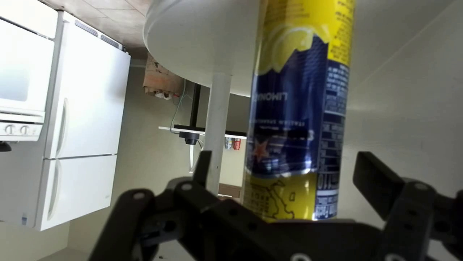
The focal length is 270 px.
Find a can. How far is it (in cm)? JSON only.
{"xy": [294, 116], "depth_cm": 13.6}
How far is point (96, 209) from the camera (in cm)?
231.8
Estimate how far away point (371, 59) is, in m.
0.284
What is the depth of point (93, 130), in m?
2.176
